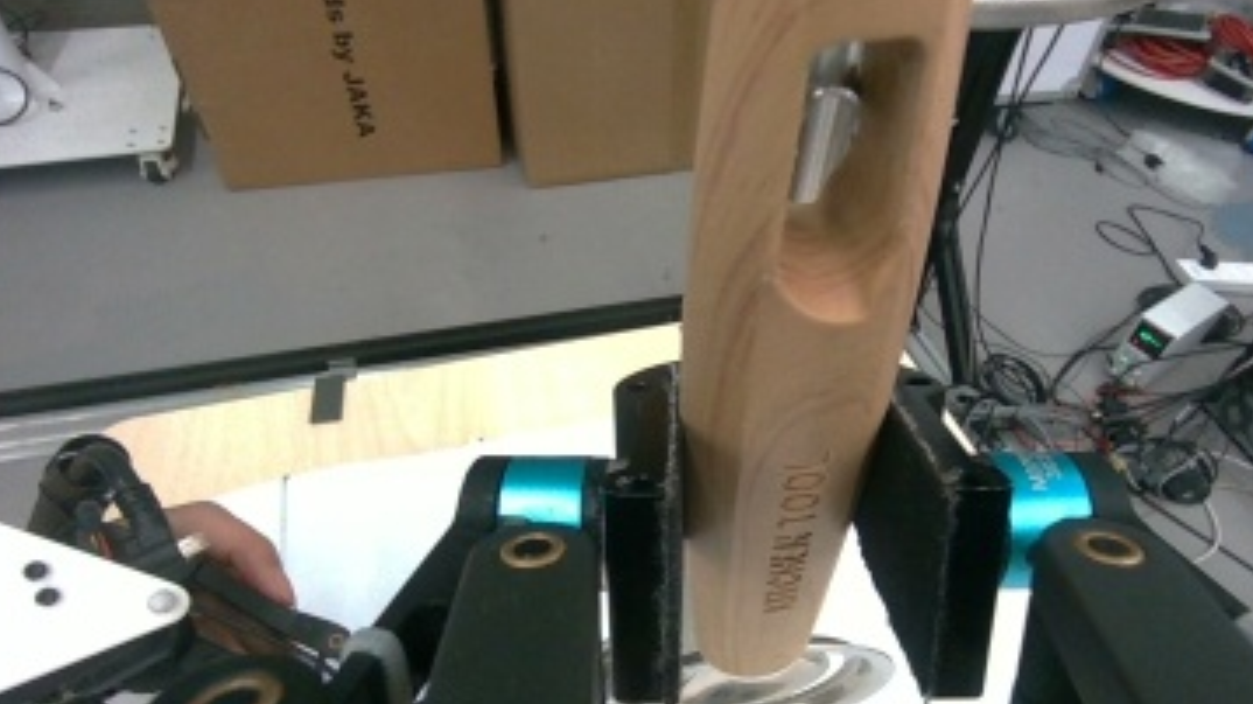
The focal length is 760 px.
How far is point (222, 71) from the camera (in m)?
1.54
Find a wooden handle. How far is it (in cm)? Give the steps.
Position in the image: (803, 271)
Edge pixels: (687, 307), (903, 333)
Apparent size = √((903 − 687)² + (333 − 307)²) = 218 px
Real size ≈ 2.4 cm
Distance = focal length × real size / apparent size = 760 × 2.4 / 218 = 8.4 cm
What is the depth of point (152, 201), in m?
1.71
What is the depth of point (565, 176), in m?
1.85
